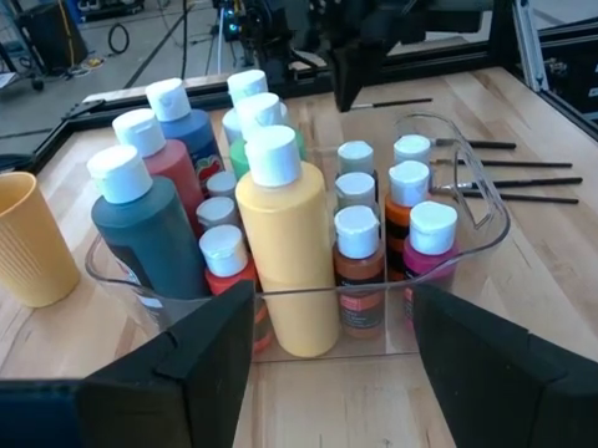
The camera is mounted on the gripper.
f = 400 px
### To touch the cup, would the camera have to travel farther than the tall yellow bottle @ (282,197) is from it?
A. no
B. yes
B. yes

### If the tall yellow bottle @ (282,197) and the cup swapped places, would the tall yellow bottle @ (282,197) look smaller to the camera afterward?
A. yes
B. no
A. yes

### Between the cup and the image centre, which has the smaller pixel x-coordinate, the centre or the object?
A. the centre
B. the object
B. the object

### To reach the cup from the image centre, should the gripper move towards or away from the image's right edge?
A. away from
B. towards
A. away from

